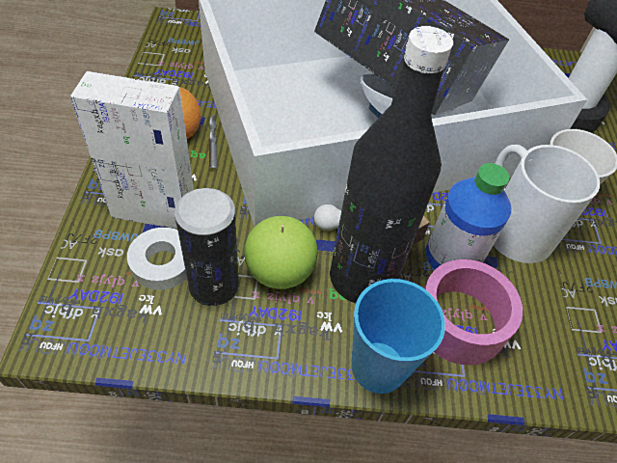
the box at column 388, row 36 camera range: 637 mm
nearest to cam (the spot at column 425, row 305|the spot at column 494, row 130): the spot at column 425, row 305
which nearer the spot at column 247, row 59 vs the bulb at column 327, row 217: the bulb at column 327, row 217
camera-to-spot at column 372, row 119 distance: 769 mm
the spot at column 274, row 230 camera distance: 555 mm
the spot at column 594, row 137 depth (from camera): 669 mm
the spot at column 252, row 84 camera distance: 795 mm
